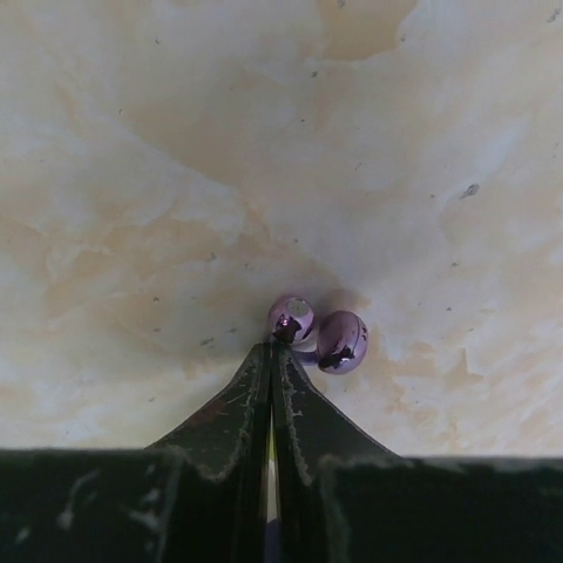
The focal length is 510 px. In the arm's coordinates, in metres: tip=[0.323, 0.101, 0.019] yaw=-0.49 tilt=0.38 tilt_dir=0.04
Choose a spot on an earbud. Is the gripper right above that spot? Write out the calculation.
Earbud: at (341, 339)
Spot straight below the gripper: (267, 345)
Error right in the image ≈ 0.019 m
Error up in the image ≈ 0.005 m
Image right, in the arm's axes = (cos(yaw), sin(yaw)) = (cos(-0.49), sin(-0.49)) = (0.882, -0.471)
Image up, in the arm's axes = (-sin(yaw), cos(yaw)) = (0.471, 0.882)
Move = error right × image right + error up × image up = 0.019 × (0.882, -0.471) + 0.005 × (0.471, 0.882) = (0.019, -0.005) m
Goal = tip + move = (0.323, 0.101) + (0.019, -0.005) = (0.342, 0.096) m
Length of the move = √(0.019² + (-0.005)²) = 0.01965 m
Lined up (within 0.02 m)? 0.01965 < 0.02, so yes
